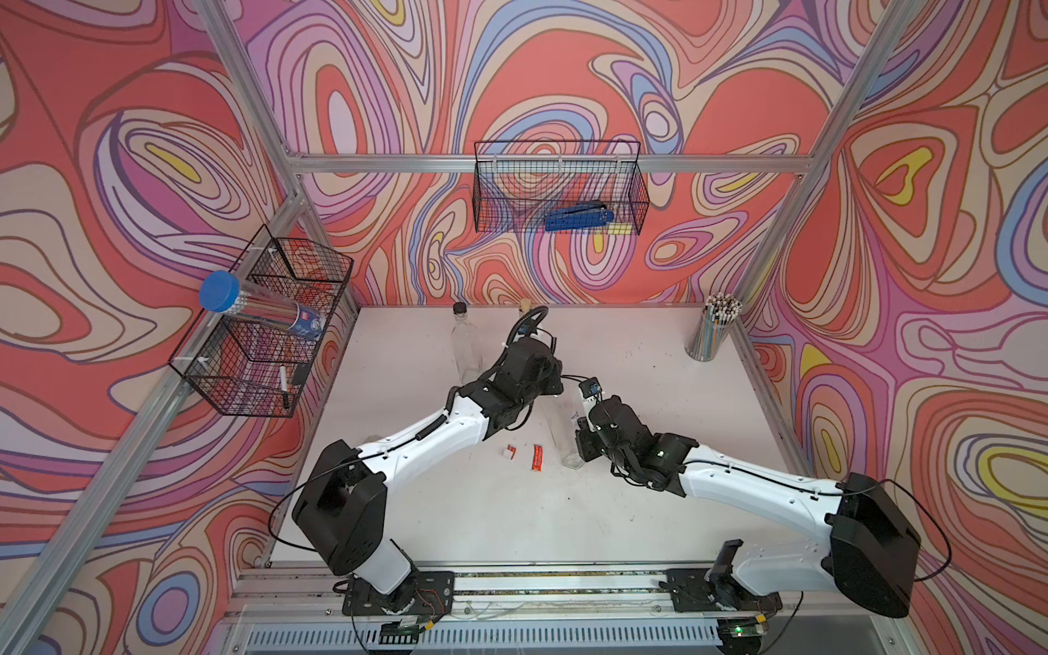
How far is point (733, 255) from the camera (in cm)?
113.2
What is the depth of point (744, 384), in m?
1.062
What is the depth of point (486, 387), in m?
0.620
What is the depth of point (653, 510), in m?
0.853
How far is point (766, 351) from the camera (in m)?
1.137
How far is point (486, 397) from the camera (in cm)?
60.3
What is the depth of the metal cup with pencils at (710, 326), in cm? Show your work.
Actual size ≈ 19.6 cm
Endpoints: (692, 358), (728, 295)
Size in the image = √((728 - 692)² + (358 - 295)²) = 73 px
Focal length ≈ 400 px
Distance from the camera = focal length · actual size / size in the image = 400 · 19.6 / 73 = 107.4 cm
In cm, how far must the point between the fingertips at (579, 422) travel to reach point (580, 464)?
11.2
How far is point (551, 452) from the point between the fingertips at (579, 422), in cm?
13.7
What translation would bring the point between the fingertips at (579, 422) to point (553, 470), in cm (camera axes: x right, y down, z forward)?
-5.1, 12.2, 6.6
